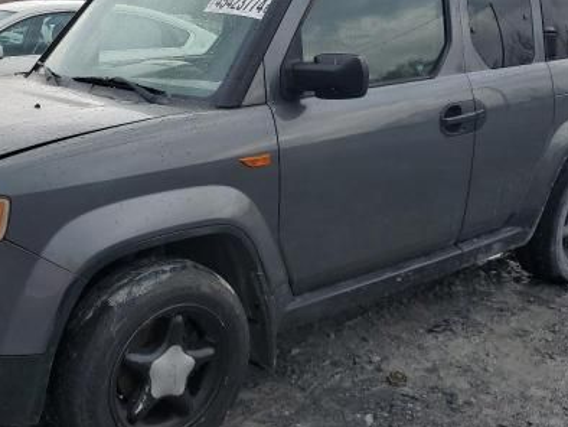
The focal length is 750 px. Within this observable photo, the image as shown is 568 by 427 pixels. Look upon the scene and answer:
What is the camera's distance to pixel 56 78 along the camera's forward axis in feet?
11.2

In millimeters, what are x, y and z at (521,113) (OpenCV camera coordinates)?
(1218, -519, 3928)

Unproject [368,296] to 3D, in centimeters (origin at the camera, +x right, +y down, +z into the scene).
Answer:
(38, 37, 343)

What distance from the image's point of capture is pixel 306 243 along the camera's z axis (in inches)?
121

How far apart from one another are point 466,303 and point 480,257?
21.5 inches

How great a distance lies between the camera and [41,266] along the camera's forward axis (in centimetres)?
233

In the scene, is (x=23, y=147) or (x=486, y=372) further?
(x=486, y=372)

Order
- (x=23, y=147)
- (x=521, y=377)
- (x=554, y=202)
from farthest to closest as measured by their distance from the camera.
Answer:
1. (x=554, y=202)
2. (x=521, y=377)
3. (x=23, y=147)

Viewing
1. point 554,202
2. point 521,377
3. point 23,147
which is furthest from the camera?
point 554,202

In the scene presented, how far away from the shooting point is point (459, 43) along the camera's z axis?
3.66 metres

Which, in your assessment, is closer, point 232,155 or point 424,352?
point 232,155

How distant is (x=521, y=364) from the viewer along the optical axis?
148 inches

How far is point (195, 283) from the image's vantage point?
268cm

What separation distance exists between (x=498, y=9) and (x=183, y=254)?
217cm

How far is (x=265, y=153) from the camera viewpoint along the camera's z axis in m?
2.85

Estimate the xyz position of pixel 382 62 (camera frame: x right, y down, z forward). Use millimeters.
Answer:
(441, -677, 3363)

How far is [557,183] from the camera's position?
4.47 meters

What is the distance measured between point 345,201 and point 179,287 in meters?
0.89

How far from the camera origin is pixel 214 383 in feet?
9.47

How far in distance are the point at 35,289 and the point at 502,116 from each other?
2500 mm

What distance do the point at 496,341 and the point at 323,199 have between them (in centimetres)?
149

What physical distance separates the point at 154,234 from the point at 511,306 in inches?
103

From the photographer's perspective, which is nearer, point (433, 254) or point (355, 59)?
point (355, 59)
